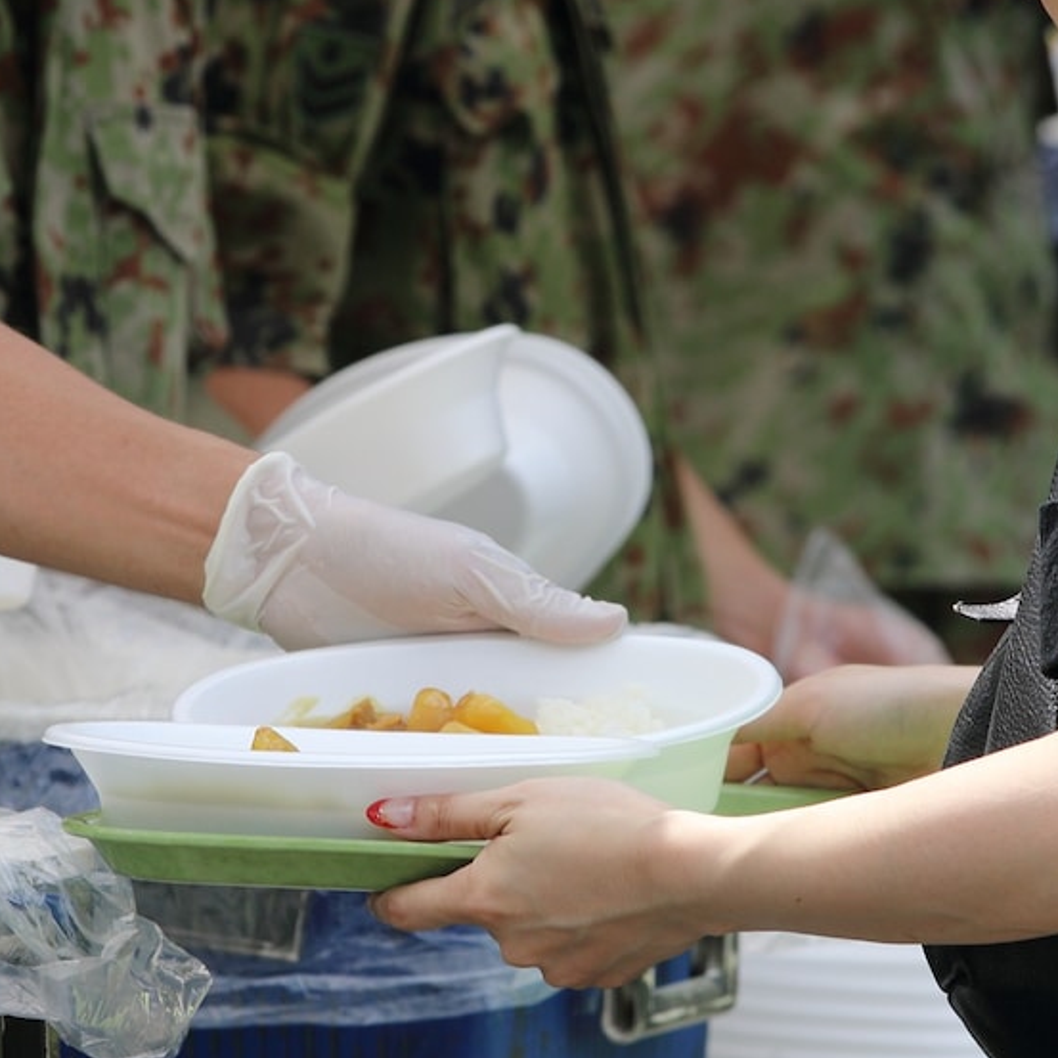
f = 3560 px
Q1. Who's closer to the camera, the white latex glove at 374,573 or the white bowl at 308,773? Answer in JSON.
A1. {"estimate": "white bowl"}

